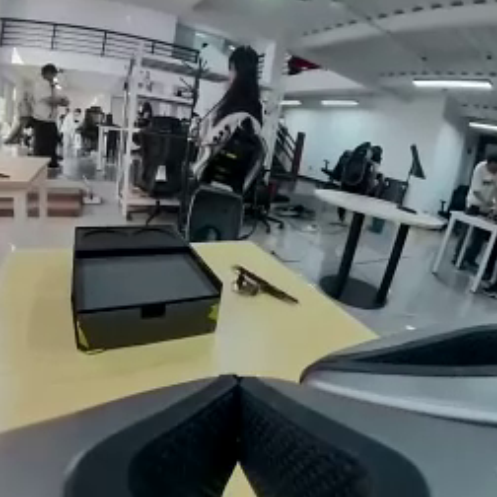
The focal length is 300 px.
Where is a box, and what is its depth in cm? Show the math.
Pixel: (139, 290)
Opposite edges: (71, 288), (221, 288)
Size in pixels = 221 - 71 = 150 px
Physical size: about 41.1 cm
Distance = focal length * physical size / size in pixels = 300 * 41.1 / 150 = 82.2 cm
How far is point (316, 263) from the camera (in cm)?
534.4
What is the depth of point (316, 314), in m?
1.004
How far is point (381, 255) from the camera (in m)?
6.253
